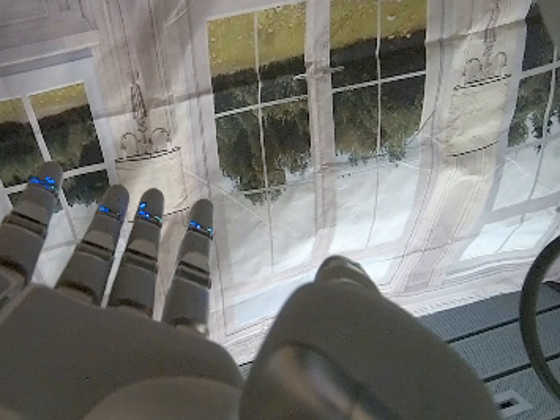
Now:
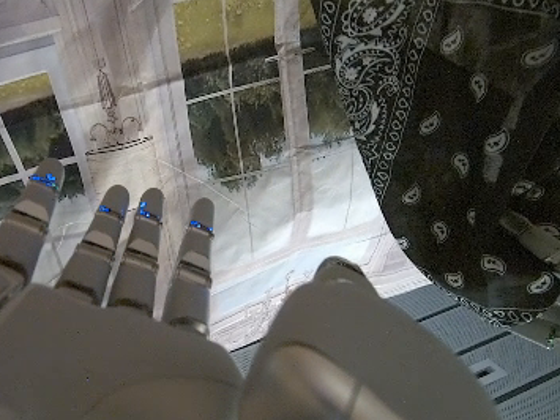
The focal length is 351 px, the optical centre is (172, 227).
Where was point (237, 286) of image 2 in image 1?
[255, 298]
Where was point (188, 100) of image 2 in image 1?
[216, 113]
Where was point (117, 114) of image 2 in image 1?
[147, 124]
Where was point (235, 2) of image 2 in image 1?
[267, 21]
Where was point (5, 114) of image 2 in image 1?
[42, 120]
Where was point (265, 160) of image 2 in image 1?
[290, 175]
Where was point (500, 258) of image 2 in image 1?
moved
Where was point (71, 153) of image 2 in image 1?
[101, 160]
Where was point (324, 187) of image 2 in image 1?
[347, 204]
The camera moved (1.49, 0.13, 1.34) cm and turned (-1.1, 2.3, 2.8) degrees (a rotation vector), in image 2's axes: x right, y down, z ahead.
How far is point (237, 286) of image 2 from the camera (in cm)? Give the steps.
In image 1: (255, 298)
Lens distortion: small
Without the rotation = (255, 298) rotated by (1.1, -2.3, -2.8) degrees = (243, 287)
Disparity in x = 243 - 237 = 6 px, too small to triangulate
Depth by eye ~ 70.1 cm
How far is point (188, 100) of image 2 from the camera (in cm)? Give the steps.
In image 1: (216, 113)
Lens distortion: small, but non-square pixels can throw off triangulation
Depth by eye ~ 54.4 cm
